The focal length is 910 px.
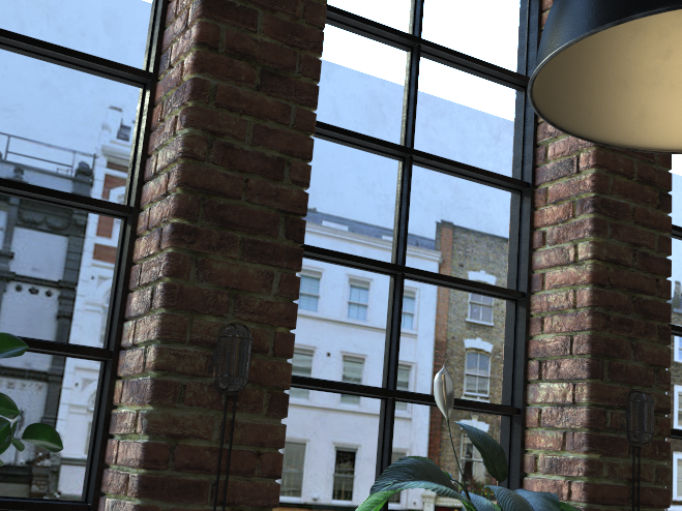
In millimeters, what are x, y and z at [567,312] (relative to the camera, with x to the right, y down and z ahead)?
(640, 162, 2599)

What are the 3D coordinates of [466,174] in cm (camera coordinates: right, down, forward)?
(37, -24, 272)

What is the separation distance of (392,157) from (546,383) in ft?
2.54

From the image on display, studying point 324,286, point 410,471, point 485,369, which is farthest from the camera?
point 485,369

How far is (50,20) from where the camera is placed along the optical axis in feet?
7.01

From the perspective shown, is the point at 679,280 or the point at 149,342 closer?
the point at 149,342

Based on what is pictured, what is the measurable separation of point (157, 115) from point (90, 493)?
2.89ft

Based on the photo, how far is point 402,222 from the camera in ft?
8.41

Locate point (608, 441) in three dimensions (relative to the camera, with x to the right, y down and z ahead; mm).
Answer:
(714, 496, 2460)

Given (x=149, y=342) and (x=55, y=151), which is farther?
(x=55, y=151)

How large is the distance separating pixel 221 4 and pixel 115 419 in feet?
3.14

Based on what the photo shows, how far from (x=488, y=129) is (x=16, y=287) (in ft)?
4.88

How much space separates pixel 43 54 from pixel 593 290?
155 cm

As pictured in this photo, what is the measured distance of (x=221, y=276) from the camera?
1949 mm

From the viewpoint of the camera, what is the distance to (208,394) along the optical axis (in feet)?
6.21

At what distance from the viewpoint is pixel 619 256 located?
259 cm

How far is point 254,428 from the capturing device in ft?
6.35

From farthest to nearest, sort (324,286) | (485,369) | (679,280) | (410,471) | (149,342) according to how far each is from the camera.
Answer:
(679,280)
(485,369)
(324,286)
(410,471)
(149,342)

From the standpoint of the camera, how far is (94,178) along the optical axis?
2.13 metres

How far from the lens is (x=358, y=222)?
2.50 meters

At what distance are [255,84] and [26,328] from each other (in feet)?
2.46

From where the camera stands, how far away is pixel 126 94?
86.9 inches

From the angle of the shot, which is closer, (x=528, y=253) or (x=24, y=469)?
(x=24, y=469)
